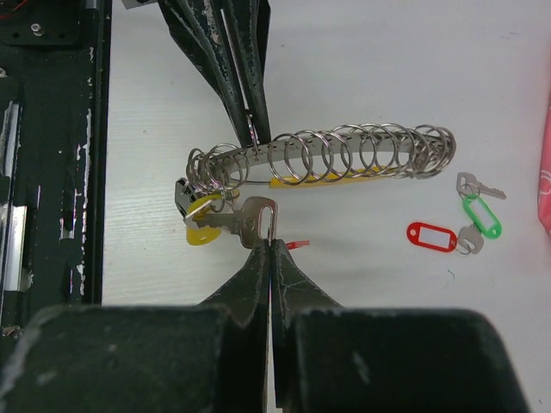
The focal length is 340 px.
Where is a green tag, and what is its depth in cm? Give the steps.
Pixel: (475, 206)
Opposite edges: (466, 196), (498, 236)
Span in pixels = √((498 - 466)² + (236 - 196)²) = 51 px
Actual span ≈ 4.9 cm
Depth = focal length × actual span / span in pixels = 340 × 4.9 / 51 = 32.7 cm
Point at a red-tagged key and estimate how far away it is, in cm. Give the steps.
Pixel: (439, 238)
Opposite edges: (407, 231), (456, 243)
Span in pixels = √((456 - 407)² + (243 - 231)²) = 50 px
Actual span ≈ 4.7 cm
Depth = focal length × actual span / span in pixels = 340 × 4.7 / 50 = 32.0 cm
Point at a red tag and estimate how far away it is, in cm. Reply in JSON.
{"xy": [297, 244], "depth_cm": 29.6}
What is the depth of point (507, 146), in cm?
35.1
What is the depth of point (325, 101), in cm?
34.0
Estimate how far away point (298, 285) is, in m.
0.093
